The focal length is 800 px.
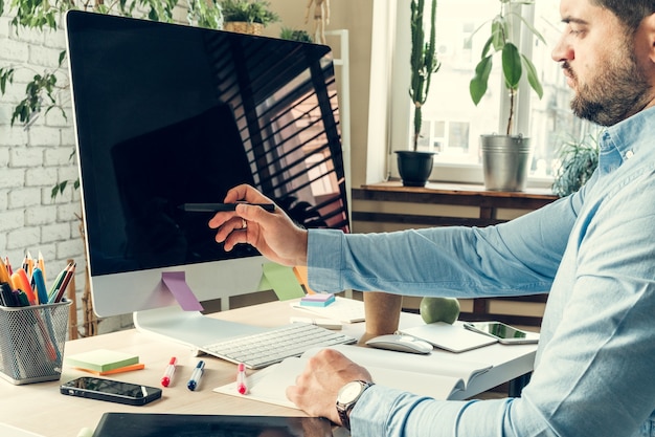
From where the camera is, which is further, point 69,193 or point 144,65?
point 69,193

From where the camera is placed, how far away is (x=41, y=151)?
2.44 m

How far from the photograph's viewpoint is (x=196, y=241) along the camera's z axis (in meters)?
1.34

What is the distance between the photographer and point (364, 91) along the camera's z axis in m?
2.97

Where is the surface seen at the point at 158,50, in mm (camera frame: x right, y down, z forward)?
(-272, -270, 1292)

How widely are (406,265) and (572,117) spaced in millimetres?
1857

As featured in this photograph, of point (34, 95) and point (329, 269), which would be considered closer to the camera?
point (329, 269)

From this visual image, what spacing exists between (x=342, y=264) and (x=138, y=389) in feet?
1.43

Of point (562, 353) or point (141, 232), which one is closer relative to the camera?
point (562, 353)

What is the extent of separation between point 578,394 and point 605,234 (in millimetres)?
165

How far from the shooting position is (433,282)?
1414 mm

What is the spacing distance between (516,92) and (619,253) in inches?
89.4

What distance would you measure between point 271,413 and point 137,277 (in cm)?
36

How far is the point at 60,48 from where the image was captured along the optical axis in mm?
2504

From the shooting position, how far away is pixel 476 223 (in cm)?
288

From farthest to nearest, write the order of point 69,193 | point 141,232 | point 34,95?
point 69,193, point 34,95, point 141,232

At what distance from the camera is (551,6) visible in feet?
9.80

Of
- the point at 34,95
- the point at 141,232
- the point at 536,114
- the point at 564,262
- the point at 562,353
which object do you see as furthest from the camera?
the point at 536,114

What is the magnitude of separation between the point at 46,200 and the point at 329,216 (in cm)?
126

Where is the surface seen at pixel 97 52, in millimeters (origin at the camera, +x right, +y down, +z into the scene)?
(-349, -251, 1218)

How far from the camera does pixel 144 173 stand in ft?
4.14

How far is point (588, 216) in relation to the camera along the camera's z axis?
93 centimetres

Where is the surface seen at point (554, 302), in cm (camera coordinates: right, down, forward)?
(28, 10, 101)
